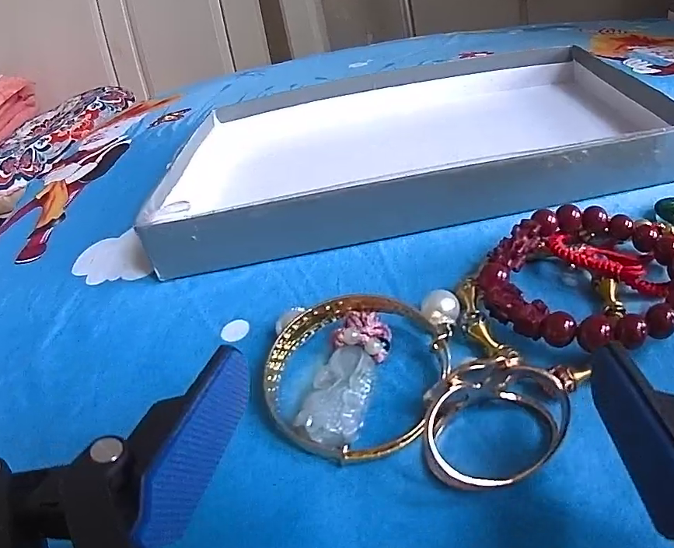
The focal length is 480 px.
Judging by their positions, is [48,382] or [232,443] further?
[48,382]

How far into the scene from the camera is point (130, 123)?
0.482 metres

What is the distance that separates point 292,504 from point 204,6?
965 mm

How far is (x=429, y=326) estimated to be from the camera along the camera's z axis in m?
0.163

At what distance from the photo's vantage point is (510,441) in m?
0.127

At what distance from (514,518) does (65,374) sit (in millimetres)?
193

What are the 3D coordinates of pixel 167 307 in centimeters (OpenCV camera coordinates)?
(-8.0, 1.7, 21.7)

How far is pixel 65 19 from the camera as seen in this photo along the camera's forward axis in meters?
0.909

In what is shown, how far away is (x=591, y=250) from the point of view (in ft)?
0.544

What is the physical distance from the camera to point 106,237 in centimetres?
29.2

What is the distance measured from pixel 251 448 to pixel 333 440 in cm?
3.0

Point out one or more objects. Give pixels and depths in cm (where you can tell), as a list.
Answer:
- dark red bead bracelet [593,272]
- pale jade pendant [337,396]: 14.3 cm
- shallow grey box [422,209]: 20.9 cm
- patterned cushion [49,147]: 64.5 cm

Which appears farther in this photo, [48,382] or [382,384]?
[48,382]

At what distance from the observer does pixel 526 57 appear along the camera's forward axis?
1.046 ft

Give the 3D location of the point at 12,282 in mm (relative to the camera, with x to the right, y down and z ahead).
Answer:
(-228, 12, 278)

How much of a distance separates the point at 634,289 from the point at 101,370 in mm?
220

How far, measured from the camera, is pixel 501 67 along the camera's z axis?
1.060 ft

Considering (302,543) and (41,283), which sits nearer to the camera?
(302,543)
